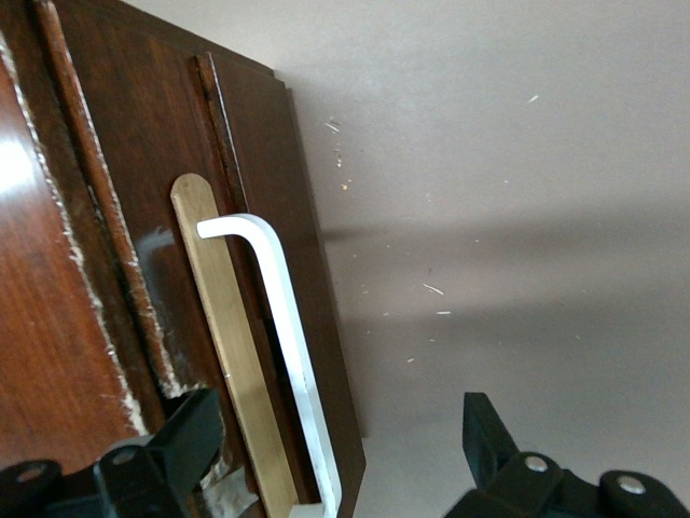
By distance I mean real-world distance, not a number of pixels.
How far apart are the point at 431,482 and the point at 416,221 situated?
23.7cm

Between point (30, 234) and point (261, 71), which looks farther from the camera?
point (261, 71)

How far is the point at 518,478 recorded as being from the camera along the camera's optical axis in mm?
99

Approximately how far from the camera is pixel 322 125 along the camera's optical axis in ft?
1.006

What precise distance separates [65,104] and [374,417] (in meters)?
0.319

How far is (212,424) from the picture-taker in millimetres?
148

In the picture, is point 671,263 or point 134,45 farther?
point 671,263

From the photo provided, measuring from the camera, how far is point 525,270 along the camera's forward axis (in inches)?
11.94

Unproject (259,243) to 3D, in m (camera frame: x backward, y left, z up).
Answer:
(-0.179, 0.038, 0.009)

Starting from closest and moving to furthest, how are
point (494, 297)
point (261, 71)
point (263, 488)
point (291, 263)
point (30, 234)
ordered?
1. point (30, 234)
2. point (263, 488)
3. point (291, 263)
4. point (261, 71)
5. point (494, 297)

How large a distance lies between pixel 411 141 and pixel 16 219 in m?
0.233

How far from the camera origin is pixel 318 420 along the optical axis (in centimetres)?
19.9

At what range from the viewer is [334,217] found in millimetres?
324

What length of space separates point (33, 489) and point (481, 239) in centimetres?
27.7

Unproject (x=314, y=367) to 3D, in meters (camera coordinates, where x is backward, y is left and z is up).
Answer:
(-0.272, 0.022, -0.068)

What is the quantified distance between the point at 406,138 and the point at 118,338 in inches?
8.90

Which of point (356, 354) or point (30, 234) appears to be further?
point (356, 354)

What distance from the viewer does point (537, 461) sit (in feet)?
0.339

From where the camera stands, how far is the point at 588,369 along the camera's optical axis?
31.4 centimetres

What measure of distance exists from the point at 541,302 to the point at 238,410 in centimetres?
23.0

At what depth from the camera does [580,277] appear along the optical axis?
296mm

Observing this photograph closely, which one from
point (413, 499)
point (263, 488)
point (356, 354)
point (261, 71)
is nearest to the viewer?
point (263, 488)

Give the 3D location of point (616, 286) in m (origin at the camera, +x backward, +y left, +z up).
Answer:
(-0.293, -0.189, -0.016)
